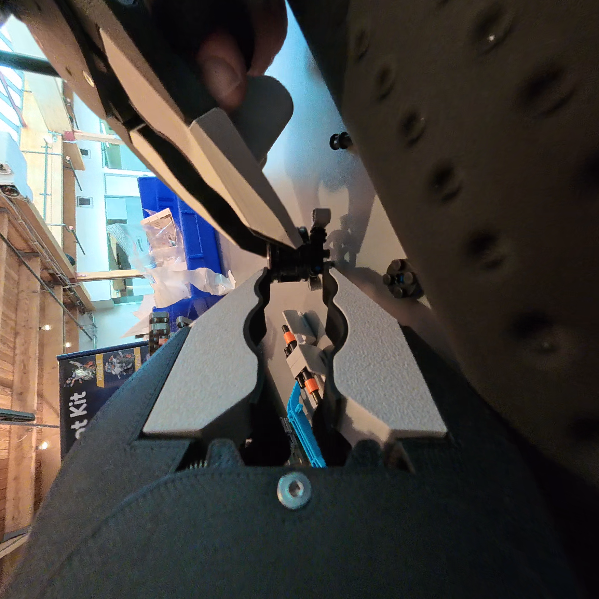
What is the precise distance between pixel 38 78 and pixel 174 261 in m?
7.14

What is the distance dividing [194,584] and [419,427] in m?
0.05

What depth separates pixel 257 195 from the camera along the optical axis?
0.12 m

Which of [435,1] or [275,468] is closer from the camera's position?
[275,468]

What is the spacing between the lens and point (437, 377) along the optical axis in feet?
0.25

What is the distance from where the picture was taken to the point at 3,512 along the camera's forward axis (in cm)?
344.6

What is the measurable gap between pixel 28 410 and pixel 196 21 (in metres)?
5.95

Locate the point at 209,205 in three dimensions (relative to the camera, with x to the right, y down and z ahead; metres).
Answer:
(-0.050, -0.052, 0.151)

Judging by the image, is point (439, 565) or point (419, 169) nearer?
point (439, 565)

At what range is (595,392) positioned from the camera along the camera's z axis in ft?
0.18

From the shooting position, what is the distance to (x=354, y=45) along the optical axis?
4.00 inches

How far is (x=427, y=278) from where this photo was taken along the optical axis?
0.289 ft

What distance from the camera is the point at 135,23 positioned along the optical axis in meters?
0.09

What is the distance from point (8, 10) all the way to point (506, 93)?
8.12 inches

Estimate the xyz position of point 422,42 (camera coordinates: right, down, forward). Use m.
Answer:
(0.035, -0.073, 0.078)

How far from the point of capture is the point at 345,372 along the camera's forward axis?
0.08 meters

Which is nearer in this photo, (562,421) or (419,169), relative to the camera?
(562,421)

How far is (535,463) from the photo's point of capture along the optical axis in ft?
0.22

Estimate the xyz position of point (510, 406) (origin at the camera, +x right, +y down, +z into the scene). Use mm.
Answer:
(53, 27, 70)

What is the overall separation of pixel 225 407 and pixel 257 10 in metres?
0.16
